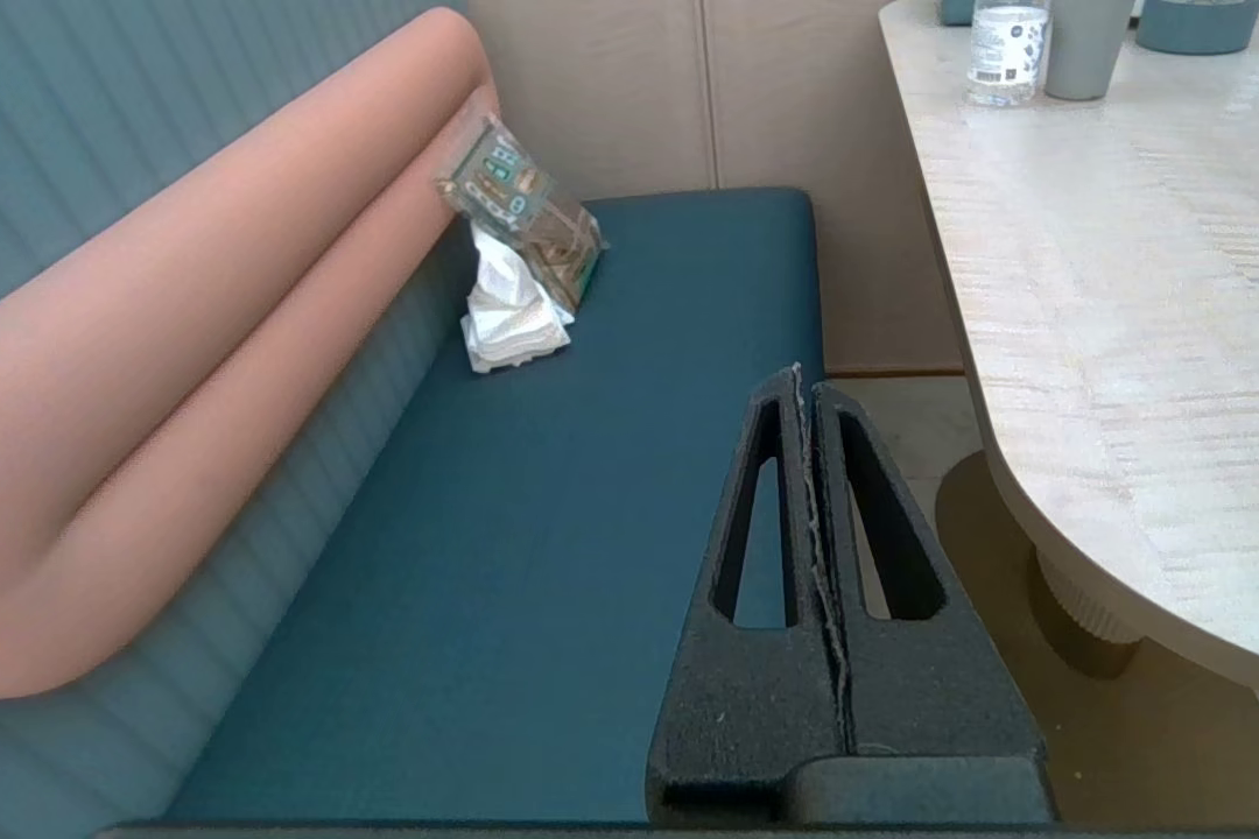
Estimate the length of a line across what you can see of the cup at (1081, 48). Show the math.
Actual size ~ 6.6 cm
Endpoints: (1050, 46), (1118, 51)
Apparent size = sqrt((1118 - 1050)**2 + (51 - 46)**2) = 68 px
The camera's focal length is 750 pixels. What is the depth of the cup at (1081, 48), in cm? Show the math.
Distance from the camera = focal length * actual size / apparent size = 750 * 6.6 / 68 = 72.8 cm
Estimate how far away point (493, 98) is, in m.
1.222
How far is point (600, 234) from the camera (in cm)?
125.3
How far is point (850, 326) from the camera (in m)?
1.718
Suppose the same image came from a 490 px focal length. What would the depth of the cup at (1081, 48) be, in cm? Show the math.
Distance from the camera = focal length * actual size / apparent size = 490 * 6.6 / 68 = 47.6 cm
